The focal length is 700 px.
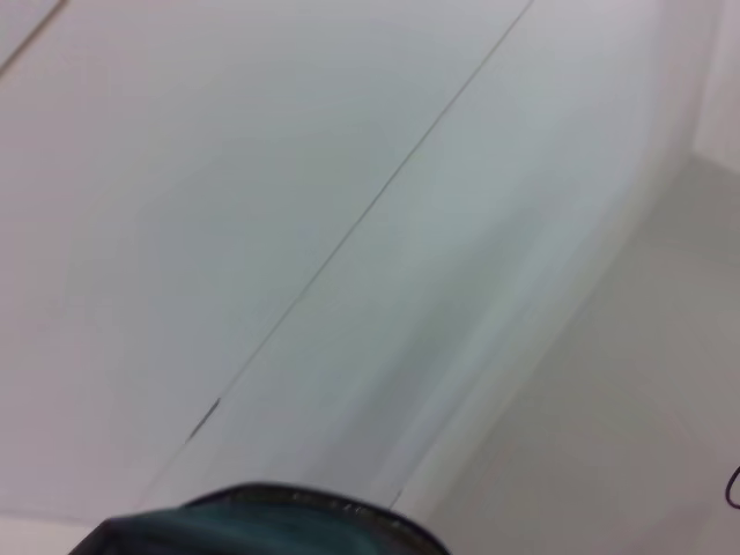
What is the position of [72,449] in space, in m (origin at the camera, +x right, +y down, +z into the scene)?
(-0.232, 0.135, 0.568)

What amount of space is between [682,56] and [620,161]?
20.5cm

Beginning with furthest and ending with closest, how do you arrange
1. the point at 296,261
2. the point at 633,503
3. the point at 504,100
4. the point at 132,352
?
the point at 633,503 → the point at 504,100 → the point at 296,261 → the point at 132,352

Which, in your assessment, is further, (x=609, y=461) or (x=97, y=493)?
(x=609, y=461)

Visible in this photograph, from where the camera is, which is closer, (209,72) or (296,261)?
(209,72)

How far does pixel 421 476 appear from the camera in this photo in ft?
4.71

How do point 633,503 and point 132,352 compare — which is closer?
point 132,352

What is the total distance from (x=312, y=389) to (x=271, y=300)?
20.5 cm

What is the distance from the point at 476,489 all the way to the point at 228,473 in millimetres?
1001

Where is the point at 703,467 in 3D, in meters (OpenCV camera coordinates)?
(0.743, 0.408, 1.550)

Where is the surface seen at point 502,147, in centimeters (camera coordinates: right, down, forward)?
(17.5, -16.7, 88.4)

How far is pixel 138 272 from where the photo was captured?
1.700ft

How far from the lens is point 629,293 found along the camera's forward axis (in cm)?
173.4

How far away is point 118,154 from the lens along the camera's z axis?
17.72 inches

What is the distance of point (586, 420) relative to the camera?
1652 mm

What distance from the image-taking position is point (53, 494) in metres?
0.58

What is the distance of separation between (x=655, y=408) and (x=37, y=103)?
1542 millimetres

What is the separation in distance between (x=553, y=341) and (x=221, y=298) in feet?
4.13

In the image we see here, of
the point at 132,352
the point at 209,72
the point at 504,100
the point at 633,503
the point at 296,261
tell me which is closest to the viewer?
the point at 209,72

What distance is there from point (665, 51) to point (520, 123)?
1.461 ft

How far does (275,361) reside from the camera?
2.421 ft

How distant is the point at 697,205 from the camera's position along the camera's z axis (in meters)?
1.77

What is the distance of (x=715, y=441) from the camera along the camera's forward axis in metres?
1.56
